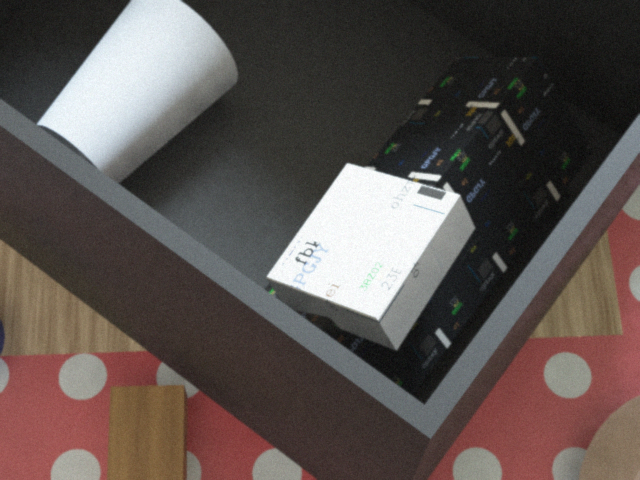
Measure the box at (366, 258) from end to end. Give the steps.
Physical span: about 8.1 cm
Endpoints: (329, 316), (415, 183)
Span in the image = sqrt((415 - 329)^2 + (316 - 183)^2) = 158 px
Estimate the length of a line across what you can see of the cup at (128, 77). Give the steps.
Physical span: about 6.9 cm
Endpoints: (93, 51), (188, 123)
Span in the image = sqrt((188 - 93)^2 + (123 - 51)^2) = 119 px
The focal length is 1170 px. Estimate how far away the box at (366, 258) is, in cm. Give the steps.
Depth = focal length * physical span / span in the image = 1170 * 8.1 / 158 = 60.0 cm
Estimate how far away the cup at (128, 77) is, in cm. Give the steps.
Depth = focal length * physical span / span in the image = 1170 * 6.9 / 119 = 67.8 cm
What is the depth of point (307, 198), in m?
0.722
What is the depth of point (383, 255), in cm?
57.3
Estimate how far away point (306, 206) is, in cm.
72.0
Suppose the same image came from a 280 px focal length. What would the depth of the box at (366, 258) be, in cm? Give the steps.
Depth = focal length * physical span / span in the image = 280 * 8.1 / 158 = 14.4 cm
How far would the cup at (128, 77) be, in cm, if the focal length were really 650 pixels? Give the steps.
Depth = focal length * physical span / span in the image = 650 * 6.9 / 119 = 37.7 cm
